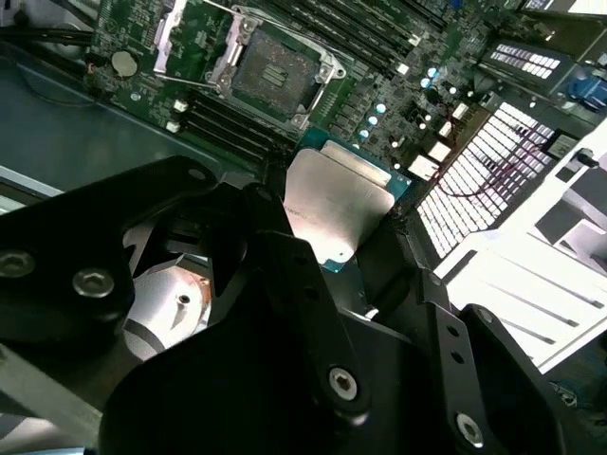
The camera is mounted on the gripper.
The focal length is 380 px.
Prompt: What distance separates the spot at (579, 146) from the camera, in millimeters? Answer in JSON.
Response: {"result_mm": 192}

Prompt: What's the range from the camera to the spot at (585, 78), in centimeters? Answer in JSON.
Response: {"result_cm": 20.7}

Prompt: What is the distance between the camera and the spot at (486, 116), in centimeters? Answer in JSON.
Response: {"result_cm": 30.0}

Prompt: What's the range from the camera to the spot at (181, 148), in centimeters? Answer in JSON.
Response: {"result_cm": 34.2}

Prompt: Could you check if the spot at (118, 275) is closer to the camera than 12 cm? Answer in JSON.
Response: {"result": true}

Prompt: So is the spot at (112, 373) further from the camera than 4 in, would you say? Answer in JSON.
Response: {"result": false}

